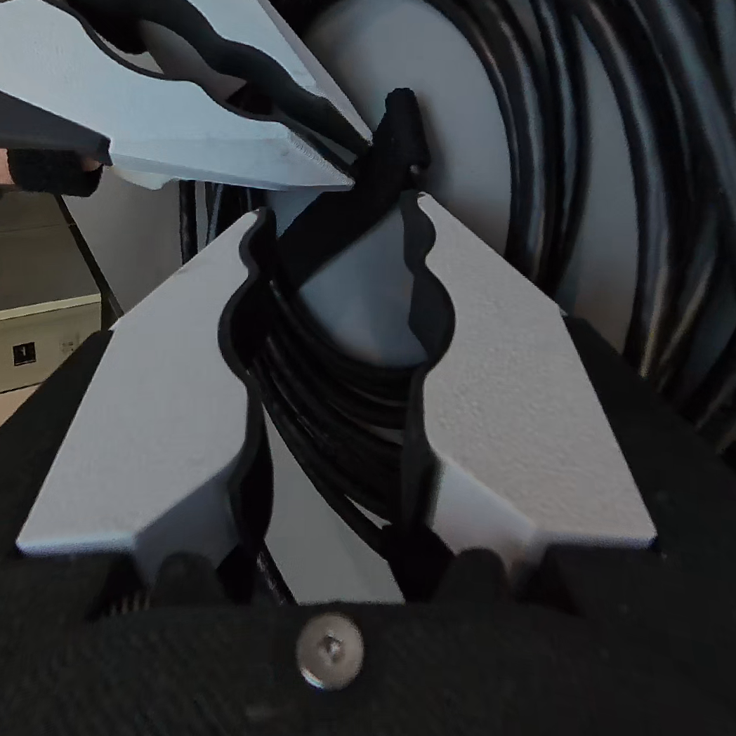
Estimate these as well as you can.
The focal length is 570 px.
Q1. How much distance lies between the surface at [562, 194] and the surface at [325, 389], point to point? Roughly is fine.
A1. 10 centimeters

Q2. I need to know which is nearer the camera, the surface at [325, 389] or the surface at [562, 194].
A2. the surface at [562, 194]

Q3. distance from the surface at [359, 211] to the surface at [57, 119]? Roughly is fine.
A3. 8 centimeters

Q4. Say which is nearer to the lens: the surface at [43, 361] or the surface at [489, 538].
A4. the surface at [489, 538]

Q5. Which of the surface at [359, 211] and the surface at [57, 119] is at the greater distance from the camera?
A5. the surface at [359, 211]

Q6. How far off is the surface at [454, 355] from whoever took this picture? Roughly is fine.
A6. 9 centimeters

